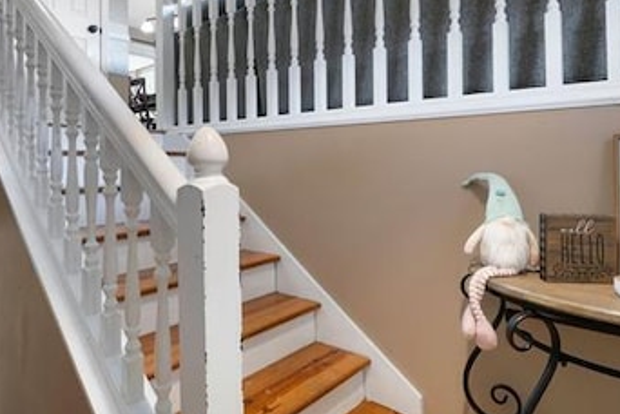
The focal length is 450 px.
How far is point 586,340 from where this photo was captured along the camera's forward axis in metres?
1.45

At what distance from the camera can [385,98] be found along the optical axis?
1806 millimetres

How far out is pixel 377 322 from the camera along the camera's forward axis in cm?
190

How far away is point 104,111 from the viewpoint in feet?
3.29

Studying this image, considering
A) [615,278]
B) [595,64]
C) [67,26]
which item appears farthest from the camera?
[67,26]

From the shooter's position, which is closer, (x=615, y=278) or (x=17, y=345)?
(x=615, y=278)

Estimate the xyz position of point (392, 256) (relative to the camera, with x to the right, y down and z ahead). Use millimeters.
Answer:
(321, 186, 1836)

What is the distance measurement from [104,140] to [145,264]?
0.97 metres

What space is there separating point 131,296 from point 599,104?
1.38 m

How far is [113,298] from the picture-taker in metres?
1.09

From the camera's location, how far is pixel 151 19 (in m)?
6.49

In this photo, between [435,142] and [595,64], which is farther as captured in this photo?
[435,142]

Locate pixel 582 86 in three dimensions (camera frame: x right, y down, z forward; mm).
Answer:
(811, -367, 1356)

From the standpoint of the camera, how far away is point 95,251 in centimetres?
113

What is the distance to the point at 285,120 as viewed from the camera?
2.14 m

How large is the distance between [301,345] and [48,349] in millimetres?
1026

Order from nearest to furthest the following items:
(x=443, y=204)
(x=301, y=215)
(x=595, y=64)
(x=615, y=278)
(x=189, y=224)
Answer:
(x=189, y=224), (x=615, y=278), (x=595, y=64), (x=443, y=204), (x=301, y=215)

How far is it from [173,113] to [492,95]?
6.24ft

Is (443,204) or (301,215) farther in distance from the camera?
(301,215)

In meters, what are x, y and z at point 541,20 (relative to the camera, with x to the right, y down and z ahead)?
(0.74, -0.60, 1.43)

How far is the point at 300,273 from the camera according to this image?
6.98 ft

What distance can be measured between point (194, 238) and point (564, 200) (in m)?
1.17

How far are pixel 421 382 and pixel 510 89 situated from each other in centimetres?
112
